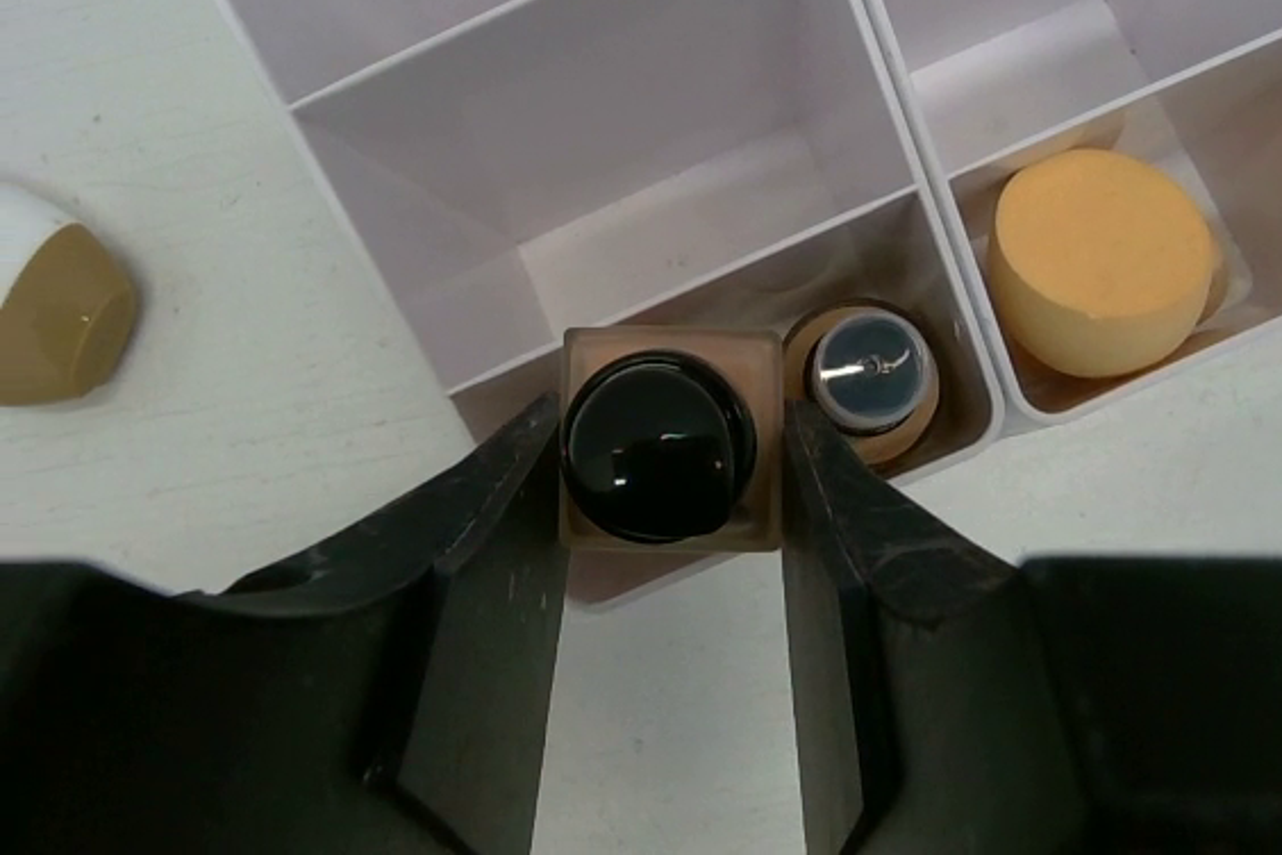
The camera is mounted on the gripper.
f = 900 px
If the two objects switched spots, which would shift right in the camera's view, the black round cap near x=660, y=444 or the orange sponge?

The black round cap

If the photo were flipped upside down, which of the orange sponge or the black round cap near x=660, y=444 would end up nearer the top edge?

The black round cap

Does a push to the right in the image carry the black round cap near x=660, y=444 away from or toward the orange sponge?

Toward

